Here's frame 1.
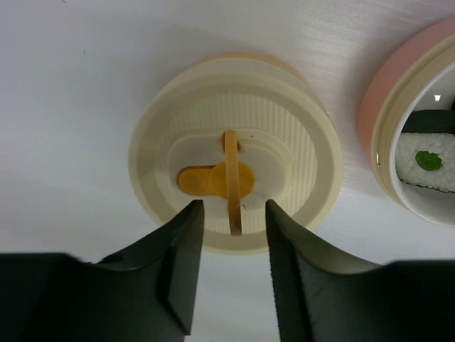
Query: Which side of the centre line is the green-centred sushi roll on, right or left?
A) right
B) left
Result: A
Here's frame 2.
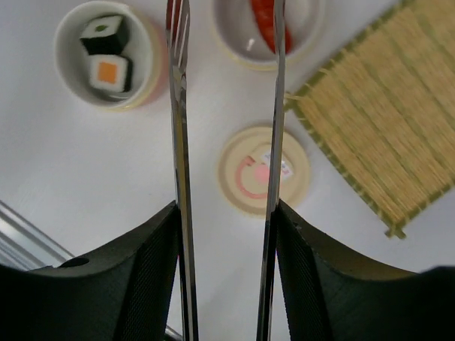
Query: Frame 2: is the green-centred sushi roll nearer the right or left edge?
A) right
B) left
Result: B
